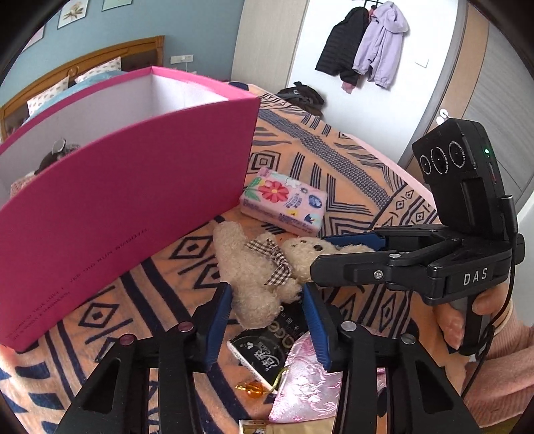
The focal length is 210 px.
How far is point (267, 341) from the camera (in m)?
0.11
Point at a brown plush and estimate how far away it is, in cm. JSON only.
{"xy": [245, 268], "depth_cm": 12.0}
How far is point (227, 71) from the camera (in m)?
1.61
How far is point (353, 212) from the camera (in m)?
0.23
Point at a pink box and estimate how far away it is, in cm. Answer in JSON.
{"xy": [277, 199], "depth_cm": 17.4}
